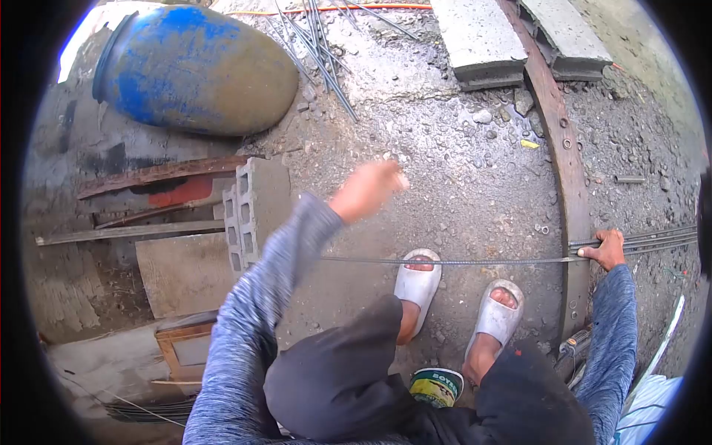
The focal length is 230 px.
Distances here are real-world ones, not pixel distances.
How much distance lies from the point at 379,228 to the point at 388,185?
1.093 ft

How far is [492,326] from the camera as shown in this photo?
462 millimetres

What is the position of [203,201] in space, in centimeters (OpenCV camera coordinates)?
(-72.6, -10.0, 81.5)

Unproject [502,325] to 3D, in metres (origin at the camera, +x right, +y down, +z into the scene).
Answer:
(0.330, 0.250, 0.449)

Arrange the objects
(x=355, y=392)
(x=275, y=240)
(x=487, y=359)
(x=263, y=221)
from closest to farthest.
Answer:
1. (x=355, y=392)
2. (x=275, y=240)
3. (x=487, y=359)
4. (x=263, y=221)

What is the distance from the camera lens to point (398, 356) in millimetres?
690

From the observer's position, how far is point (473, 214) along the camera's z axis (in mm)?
563

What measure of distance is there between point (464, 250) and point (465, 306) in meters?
0.160

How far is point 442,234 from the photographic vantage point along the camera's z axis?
605 mm

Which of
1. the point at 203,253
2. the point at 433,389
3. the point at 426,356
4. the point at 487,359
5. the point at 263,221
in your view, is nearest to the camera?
the point at 487,359

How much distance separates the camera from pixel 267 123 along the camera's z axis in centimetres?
83.0

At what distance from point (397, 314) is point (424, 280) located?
200 mm

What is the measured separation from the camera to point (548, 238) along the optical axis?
448mm

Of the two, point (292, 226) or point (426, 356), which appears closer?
point (292, 226)

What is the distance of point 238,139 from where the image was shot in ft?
3.329

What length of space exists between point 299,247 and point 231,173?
75.9cm

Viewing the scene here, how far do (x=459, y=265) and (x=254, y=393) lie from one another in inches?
21.93

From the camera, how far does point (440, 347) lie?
598 millimetres

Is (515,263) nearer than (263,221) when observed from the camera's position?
Yes

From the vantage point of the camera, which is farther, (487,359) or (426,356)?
(426,356)

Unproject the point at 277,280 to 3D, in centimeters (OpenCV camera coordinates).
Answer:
(-13.0, 8.1, 30.3)

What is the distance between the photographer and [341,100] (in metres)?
0.718

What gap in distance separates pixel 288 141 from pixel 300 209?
66.5 cm
